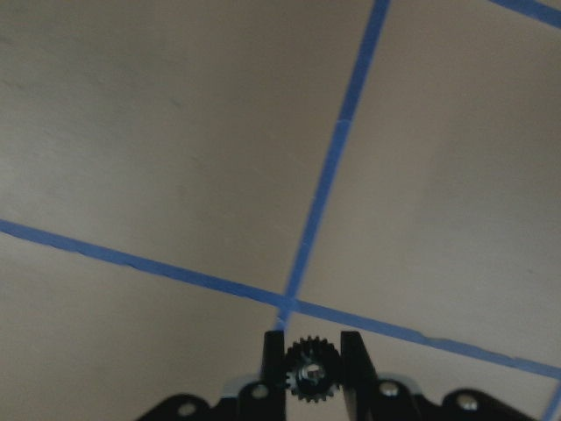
Measured from the camera, the closer of the spot at pixel <270, 276> and the spot at pixel <274, 363> is the spot at pixel <274, 363>.
